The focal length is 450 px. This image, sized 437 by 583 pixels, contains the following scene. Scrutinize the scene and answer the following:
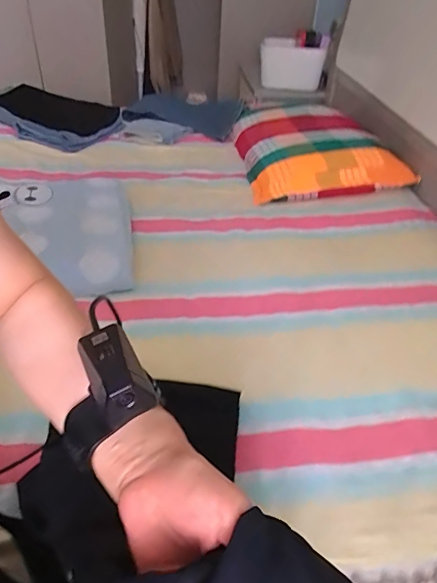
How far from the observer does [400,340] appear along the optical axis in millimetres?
713

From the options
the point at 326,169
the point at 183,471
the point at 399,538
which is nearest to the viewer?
the point at 183,471

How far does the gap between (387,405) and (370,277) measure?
32.5cm

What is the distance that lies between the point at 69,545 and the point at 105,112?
1.452 meters

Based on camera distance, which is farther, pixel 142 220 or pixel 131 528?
pixel 142 220

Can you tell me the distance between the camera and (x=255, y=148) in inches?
50.56

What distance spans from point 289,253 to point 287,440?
52.9 cm

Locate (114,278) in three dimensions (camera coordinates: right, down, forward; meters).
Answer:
(-0.190, -0.024, 0.819)

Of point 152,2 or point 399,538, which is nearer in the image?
point 399,538

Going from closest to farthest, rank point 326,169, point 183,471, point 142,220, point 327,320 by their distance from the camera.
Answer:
point 183,471, point 327,320, point 142,220, point 326,169

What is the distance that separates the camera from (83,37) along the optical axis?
1917 mm

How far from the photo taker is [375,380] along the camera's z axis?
68.4cm

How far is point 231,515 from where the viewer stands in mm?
232

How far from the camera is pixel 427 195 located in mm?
1089

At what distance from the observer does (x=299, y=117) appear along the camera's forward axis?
1422mm

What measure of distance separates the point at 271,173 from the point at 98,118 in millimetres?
740

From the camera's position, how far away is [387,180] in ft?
3.556

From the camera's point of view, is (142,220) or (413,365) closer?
(413,365)

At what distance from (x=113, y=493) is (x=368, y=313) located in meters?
0.601

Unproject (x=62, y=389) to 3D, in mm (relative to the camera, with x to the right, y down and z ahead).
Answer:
(-111, 70, 320)

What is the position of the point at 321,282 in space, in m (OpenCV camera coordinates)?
(0.193, -0.016, 0.841)

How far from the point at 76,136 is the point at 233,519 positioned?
1.315 metres

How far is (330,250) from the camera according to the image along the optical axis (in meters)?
1.014
